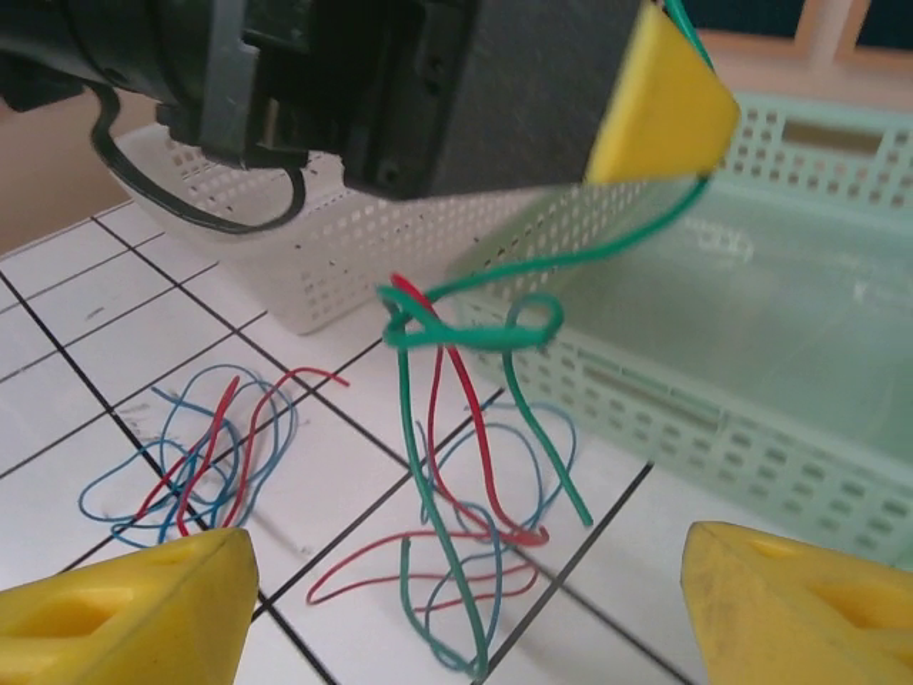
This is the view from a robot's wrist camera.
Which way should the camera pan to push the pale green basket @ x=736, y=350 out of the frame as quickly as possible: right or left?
Left.

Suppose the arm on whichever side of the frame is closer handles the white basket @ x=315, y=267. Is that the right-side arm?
No.

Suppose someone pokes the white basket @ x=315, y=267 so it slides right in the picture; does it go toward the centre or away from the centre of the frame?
Toward the centre.

